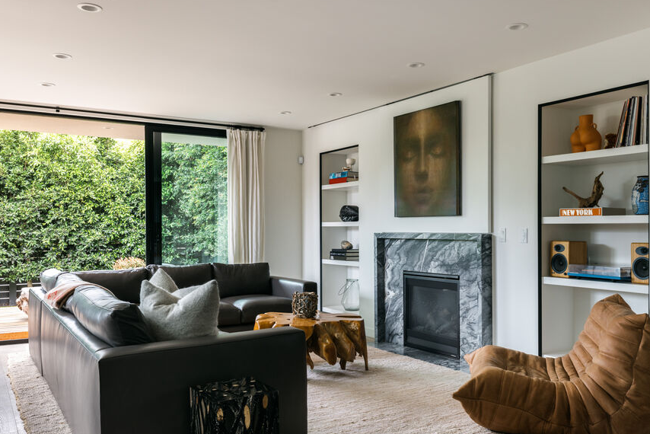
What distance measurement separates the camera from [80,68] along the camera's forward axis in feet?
14.8

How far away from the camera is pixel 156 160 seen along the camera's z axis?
6.32 meters

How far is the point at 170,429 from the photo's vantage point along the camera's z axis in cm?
246

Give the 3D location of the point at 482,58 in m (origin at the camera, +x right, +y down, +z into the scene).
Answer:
(1.18, -1.19, 4.10)

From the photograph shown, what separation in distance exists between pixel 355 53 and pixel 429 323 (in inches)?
103

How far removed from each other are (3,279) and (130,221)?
2.04m

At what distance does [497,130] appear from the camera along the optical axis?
14.7ft

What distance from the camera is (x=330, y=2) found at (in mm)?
3121

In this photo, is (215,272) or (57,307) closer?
(57,307)

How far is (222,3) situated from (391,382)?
2807 millimetres

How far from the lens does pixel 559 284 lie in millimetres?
3915

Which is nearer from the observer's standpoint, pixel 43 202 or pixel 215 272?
pixel 215 272

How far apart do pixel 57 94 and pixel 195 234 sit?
205cm

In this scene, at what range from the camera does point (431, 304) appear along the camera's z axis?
5.16 m

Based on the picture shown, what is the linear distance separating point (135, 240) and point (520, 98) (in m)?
7.28

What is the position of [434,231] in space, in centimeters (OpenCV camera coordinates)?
(101, 13, 505)

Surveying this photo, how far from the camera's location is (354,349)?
4271 mm

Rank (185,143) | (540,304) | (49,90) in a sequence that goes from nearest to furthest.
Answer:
(540,304) → (49,90) → (185,143)

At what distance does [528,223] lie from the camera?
4.16 metres

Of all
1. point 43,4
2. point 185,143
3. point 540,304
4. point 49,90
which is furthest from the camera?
point 185,143

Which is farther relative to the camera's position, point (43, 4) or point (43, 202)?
point (43, 202)

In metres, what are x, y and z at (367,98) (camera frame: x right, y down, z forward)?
(0.42, -1.17, 5.45)

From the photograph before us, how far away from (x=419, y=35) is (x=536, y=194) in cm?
149
